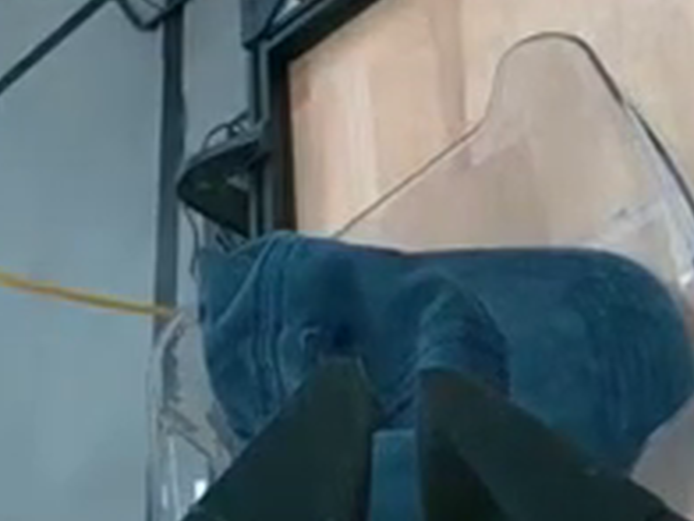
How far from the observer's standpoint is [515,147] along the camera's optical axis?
0.570 meters

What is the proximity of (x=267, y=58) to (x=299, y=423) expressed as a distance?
64.8cm

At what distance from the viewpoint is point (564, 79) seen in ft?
1.844

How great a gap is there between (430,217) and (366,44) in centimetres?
14.6

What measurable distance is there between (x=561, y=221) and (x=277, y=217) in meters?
0.194

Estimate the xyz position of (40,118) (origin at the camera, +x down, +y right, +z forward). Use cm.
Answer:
(-37.9, -82.2, 300.1)

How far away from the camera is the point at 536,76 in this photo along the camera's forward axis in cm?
57.7

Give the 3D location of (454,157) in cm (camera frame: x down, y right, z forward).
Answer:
(-5.4, 5.4, 59.6)

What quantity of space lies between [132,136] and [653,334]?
2295 millimetres

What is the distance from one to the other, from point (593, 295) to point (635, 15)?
0.189 metres

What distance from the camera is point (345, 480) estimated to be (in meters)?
0.081

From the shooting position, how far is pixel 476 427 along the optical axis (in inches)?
3.59

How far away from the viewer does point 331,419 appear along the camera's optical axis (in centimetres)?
9.3

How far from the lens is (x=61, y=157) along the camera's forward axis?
110.99 inches

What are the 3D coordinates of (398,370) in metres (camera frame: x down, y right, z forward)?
(0.036, 0.016, 0.386)

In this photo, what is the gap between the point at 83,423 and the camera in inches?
91.47

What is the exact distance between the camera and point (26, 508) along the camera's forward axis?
2355mm
